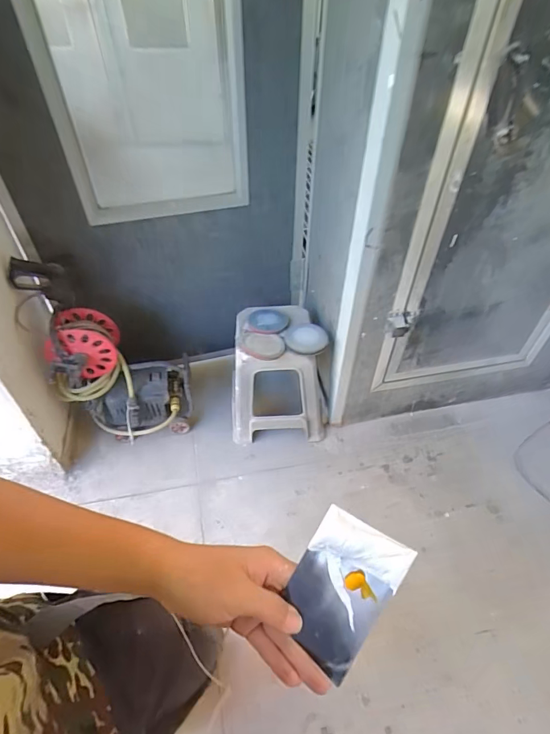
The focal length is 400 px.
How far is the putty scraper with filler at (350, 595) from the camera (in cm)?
32.4
